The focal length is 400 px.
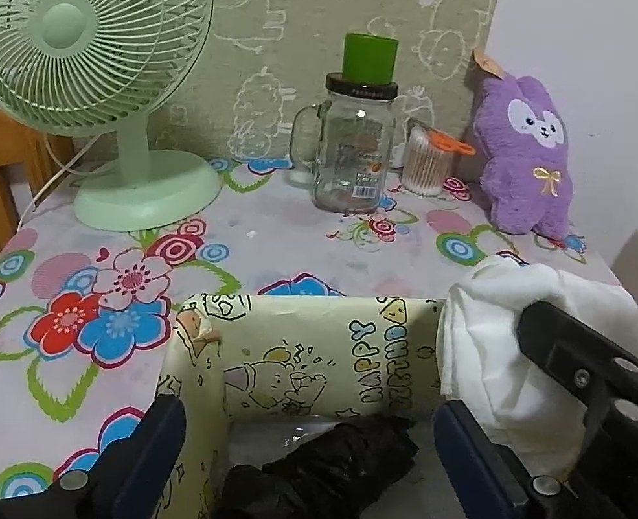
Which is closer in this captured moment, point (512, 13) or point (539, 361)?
point (539, 361)

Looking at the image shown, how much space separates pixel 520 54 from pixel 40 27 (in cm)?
54.8

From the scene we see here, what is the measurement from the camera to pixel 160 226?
37.4cm

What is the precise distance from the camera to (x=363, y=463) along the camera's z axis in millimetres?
164

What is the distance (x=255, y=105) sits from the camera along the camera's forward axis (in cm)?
48.6

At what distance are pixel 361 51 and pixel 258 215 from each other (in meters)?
0.194

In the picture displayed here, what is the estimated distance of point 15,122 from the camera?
402 mm

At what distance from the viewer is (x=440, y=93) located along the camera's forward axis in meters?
0.487

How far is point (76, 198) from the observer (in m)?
0.392

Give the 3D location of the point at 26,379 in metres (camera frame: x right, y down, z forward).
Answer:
(-0.201, 0.078, 0.211)

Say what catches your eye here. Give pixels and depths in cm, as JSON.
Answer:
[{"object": "crumpled black plastic bag", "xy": [317, 491], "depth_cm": 14.9}, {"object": "pale yellow cartoon-printed box", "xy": [304, 355], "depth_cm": 17.1}, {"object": "cloth", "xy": [504, 355], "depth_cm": 11.6}]

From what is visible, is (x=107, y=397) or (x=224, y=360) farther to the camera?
(x=107, y=397)

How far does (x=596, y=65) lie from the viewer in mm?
448

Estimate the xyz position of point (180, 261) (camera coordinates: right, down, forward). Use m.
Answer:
(-0.120, 0.000, 0.331)

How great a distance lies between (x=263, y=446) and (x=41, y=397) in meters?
0.154

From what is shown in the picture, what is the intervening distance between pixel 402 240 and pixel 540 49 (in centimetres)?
36.7

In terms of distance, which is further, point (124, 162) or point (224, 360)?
point (124, 162)

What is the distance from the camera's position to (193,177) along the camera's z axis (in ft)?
1.379
